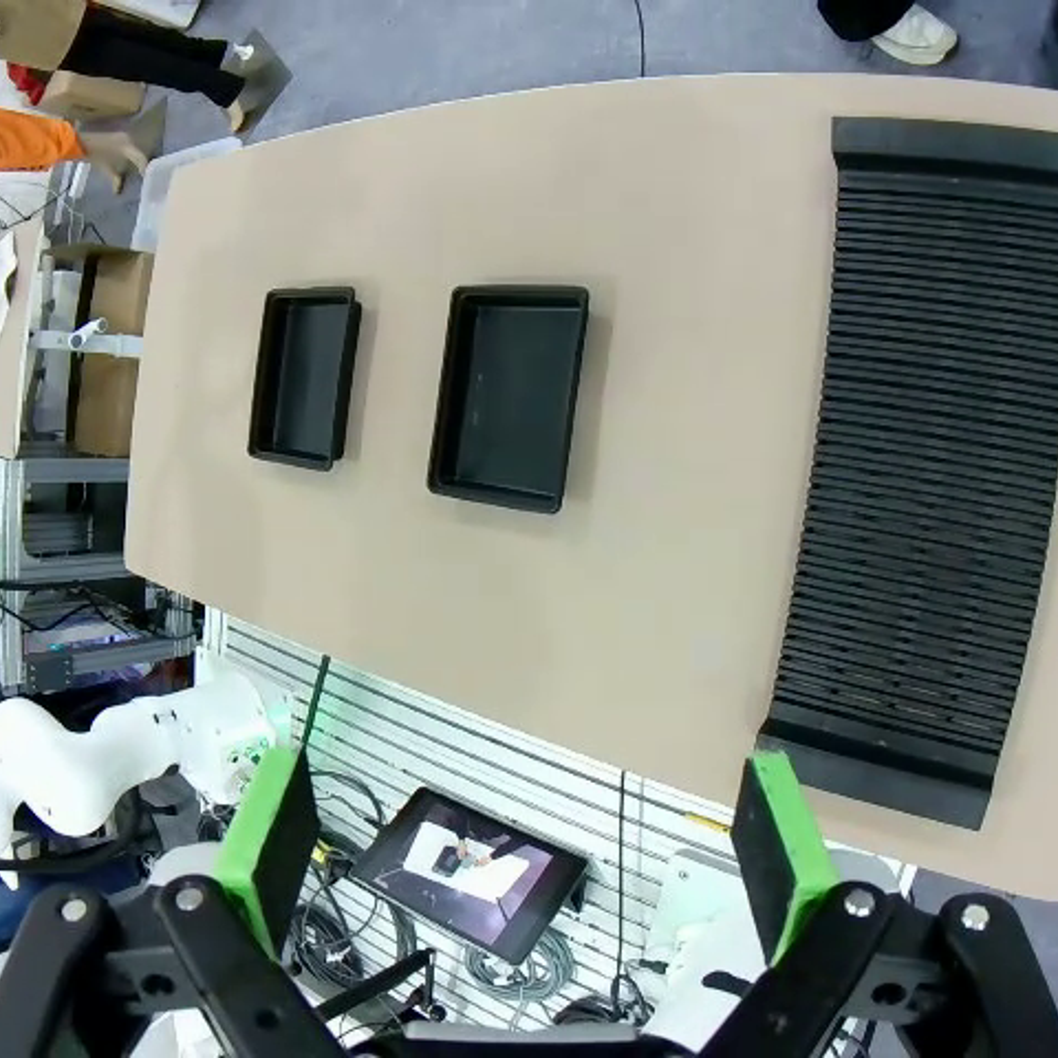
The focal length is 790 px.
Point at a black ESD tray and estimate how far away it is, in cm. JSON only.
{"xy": [505, 408], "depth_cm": 69.9}
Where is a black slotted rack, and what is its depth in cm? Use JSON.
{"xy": [926, 523], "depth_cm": 49.2}
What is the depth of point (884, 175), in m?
0.48
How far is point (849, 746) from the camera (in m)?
0.52
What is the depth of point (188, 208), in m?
0.96
